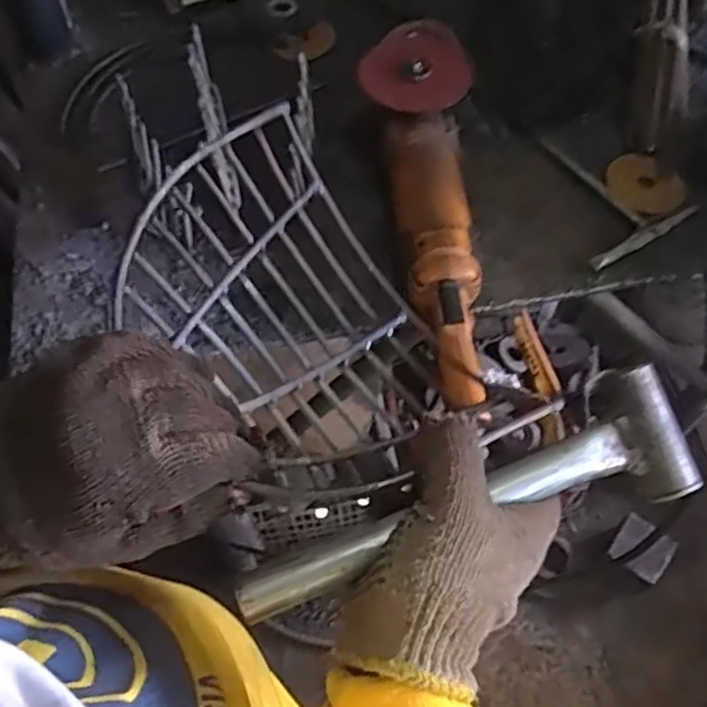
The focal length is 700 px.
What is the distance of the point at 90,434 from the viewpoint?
292 millimetres

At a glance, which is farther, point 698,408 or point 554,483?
point 698,408

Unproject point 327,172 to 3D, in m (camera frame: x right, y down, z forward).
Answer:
(-0.026, -0.189, 0.731)

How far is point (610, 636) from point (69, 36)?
1.30 m

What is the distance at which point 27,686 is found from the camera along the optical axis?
0.22 metres

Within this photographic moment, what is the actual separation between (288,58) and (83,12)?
0.757 feet

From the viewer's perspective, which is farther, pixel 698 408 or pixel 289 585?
pixel 698 408

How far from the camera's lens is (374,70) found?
0.62 metres

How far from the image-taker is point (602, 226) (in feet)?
2.15

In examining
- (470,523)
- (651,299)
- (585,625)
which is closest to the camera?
(470,523)

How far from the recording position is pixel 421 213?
0.59 metres

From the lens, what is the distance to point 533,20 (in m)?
0.73

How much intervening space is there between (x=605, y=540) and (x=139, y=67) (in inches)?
44.57

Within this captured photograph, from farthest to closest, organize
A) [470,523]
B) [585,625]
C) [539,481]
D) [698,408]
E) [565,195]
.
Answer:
1. [585,625]
2. [698,408]
3. [565,195]
4. [539,481]
5. [470,523]

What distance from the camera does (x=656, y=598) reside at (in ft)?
4.40

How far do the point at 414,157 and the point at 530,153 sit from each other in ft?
0.54

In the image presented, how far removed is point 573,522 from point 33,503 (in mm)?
1237

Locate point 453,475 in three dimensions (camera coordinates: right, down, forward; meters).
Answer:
(0.045, 0.054, 0.307)

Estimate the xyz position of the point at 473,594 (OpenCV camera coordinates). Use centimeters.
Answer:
(5.2, 10.5, 30.0)

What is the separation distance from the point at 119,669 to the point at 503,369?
1215 millimetres

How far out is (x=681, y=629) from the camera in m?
1.32

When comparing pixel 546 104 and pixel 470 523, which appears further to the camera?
pixel 546 104

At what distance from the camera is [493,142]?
0.72 metres
